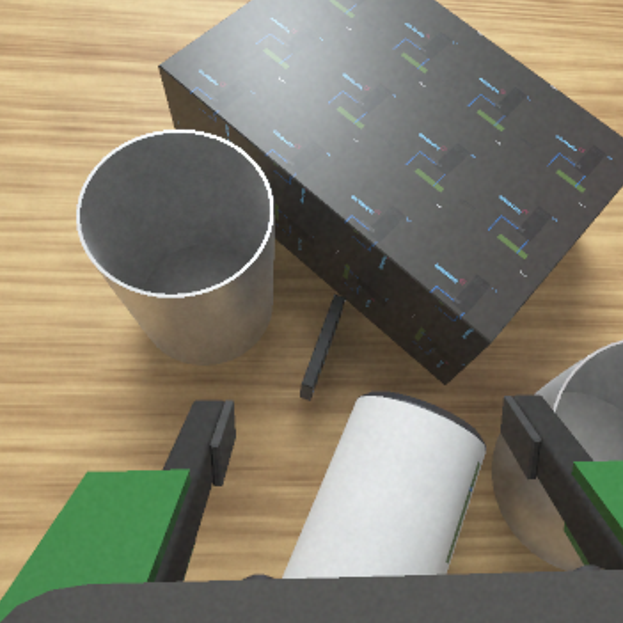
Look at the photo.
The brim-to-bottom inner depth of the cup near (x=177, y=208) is 4.3 inches.
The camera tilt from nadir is 21°.
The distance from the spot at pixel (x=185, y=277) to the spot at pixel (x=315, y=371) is 4.3 inches.
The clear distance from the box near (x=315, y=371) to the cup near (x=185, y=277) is 1.3 inches.
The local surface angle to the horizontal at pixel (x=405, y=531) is 8°.
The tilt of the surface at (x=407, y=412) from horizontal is 20°.
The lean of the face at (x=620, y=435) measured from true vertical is 90°.
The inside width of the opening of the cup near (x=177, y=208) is 3.3 inches.
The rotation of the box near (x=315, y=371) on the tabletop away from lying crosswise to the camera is 71°.
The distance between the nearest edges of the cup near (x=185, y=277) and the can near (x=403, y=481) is 2.8 inches.
